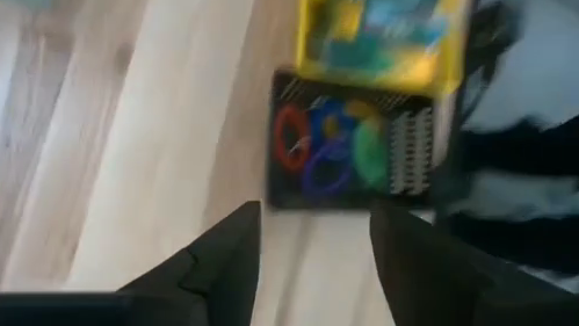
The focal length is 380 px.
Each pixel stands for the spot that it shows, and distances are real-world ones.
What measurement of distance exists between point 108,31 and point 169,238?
18.2 cm

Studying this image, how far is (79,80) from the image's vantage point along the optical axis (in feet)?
0.989

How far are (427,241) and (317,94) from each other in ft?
0.878

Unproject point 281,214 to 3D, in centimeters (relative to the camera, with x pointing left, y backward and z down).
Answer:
(0.8, -35.5, 4.8)

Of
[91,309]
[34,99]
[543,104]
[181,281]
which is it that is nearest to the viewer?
[91,309]

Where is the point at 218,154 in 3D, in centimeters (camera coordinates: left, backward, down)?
(6.4, -33.7, -0.8)

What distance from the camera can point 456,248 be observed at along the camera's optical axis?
2.97 inches

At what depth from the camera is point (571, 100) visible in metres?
1.609

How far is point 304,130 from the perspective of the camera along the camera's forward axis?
1.162 ft

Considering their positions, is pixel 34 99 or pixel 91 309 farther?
pixel 34 99

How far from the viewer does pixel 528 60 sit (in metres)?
1.534

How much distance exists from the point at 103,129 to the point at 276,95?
148 millimetres

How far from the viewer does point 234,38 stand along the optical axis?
343 mm

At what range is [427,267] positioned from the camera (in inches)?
2.90

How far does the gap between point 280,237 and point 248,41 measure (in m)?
0.186

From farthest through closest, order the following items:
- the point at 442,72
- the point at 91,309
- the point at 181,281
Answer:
the point at 442,72 > the point at 181,281 > the point at 91,309

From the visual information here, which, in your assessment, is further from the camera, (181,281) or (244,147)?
(244,147)

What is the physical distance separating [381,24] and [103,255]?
28.2cm

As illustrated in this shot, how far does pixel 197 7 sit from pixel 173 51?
4.7cm

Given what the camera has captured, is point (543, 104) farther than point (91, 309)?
Yes

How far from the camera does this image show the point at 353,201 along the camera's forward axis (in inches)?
14.55

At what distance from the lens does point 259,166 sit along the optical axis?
34.9 cm

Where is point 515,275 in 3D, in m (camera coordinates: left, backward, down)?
(-0.038, -0.064, 0.019)
